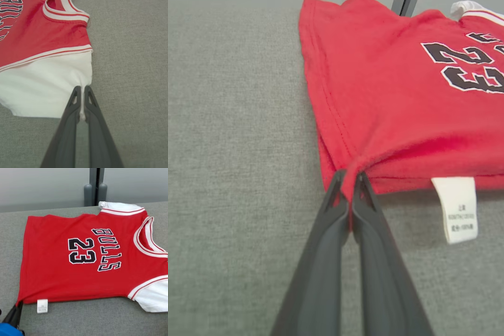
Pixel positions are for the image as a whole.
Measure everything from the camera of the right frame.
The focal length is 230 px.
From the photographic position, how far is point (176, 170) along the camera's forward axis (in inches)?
5.70

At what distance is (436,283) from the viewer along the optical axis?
0.406 ft

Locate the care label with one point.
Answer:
(457,207)

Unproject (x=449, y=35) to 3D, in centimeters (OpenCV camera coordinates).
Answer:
(14.3, -16.6, 26.8)

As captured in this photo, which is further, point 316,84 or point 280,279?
point 316,84

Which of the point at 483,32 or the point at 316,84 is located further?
the point at 483,32

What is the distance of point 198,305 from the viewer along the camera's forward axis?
0.368 feet

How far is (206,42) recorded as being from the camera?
22.3 cm

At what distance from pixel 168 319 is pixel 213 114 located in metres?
0.124

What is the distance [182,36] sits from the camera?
22.8 centimetres

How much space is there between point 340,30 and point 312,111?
11.8 centimetres

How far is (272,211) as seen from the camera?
136 mm

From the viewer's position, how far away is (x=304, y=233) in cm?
13.1

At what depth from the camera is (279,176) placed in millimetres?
147

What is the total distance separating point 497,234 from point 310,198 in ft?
0.400

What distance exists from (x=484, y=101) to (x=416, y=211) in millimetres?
138

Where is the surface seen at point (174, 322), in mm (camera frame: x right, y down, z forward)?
(-73, 70, 108)

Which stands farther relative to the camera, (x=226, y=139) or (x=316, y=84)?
(x=316, y=84)
